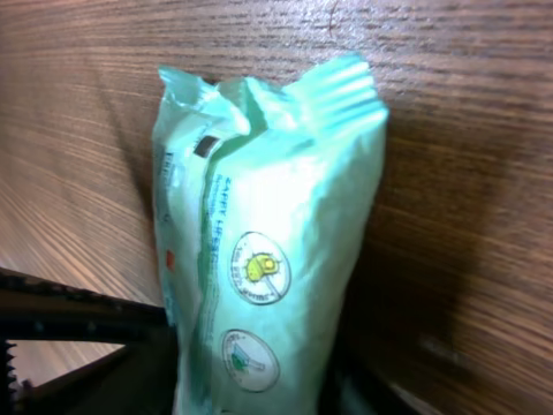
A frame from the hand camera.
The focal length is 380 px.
Q: Report the depth value at the spot at pixel (101, 217). (in metres) Digits only.
A: 0.178
Q: Where along the depth axis is the spot at pixel (209, 392), counting from the camera, in metres? Digits only.
A: 0.085
Q: Does the spot at pixel (27, 20) sit beyond the 0.08 m mark from the camera? Write 1 for yes and 0 for no.
A: 1
